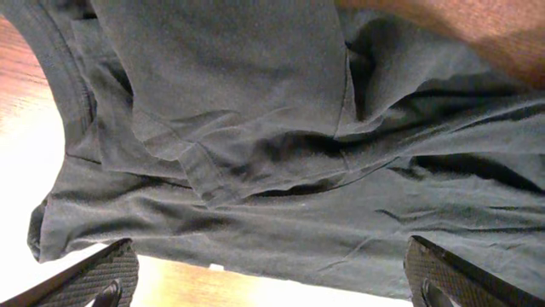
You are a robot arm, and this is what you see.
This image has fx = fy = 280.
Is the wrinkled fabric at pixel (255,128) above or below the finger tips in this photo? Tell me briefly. The wrinkled fabric at pixel (255,128) appears above the finger tips in the photo.
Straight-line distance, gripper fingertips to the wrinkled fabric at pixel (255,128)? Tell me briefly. approx 9 centimetres
